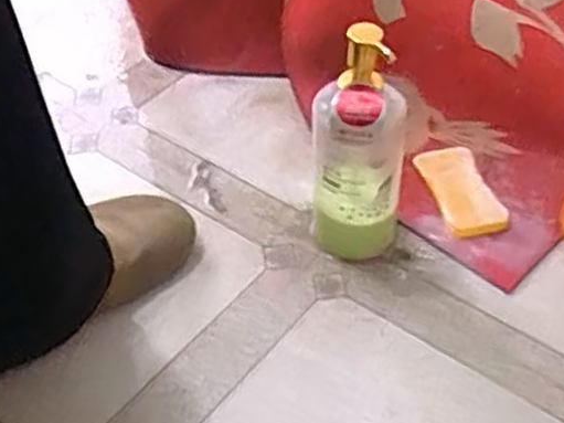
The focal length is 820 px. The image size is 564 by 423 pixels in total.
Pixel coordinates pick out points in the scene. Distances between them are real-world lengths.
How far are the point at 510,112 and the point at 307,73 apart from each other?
0.718 ft

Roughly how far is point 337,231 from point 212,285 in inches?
5.05

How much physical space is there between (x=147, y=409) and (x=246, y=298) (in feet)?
0.405

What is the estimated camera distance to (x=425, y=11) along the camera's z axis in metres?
0.835

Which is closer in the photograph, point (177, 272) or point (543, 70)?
point (177, 272)

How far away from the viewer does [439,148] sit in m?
0.797

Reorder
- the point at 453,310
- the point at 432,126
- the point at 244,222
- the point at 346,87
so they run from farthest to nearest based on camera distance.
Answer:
the point at 432,126 → the point at 244,222 → the point at 453,310 → the point at 346,87

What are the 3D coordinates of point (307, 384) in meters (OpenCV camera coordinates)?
(0.020, 0.133, 0.632)

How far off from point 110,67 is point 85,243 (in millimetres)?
355

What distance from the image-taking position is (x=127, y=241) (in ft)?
2.281

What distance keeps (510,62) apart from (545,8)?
12.1 cm

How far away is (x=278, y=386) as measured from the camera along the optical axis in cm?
63.2

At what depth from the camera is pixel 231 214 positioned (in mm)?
761

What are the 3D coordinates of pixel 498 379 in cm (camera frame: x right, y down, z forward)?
(16.9, 13.2, 63.3)

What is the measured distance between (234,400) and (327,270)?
0.483 ft

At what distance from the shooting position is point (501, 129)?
0.809 m

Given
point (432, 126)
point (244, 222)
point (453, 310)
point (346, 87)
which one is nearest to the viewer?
point (346, 87)

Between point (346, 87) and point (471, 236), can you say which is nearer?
point (346, 87)

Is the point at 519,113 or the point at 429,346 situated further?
the point at 519,113

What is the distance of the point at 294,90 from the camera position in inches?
34.75

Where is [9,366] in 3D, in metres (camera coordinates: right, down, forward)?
(-0.210, 0.120, 0.660)

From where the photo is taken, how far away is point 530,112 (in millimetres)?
808

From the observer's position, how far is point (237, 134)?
0.840 metres
